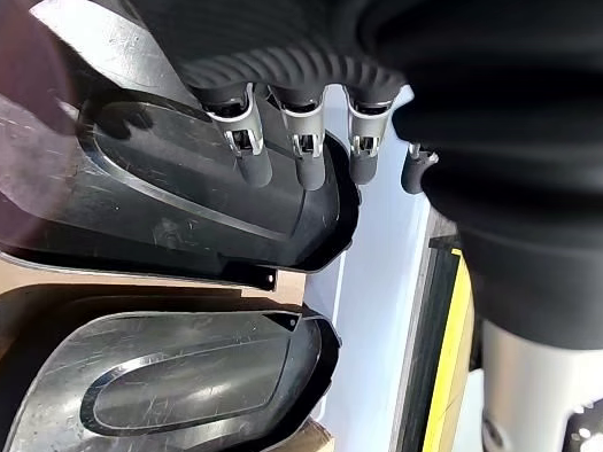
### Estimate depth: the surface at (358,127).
15.3 cm

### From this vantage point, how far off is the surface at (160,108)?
28.1 cm

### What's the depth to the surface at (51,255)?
21.1 cm

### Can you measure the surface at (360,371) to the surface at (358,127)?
37.8 cm

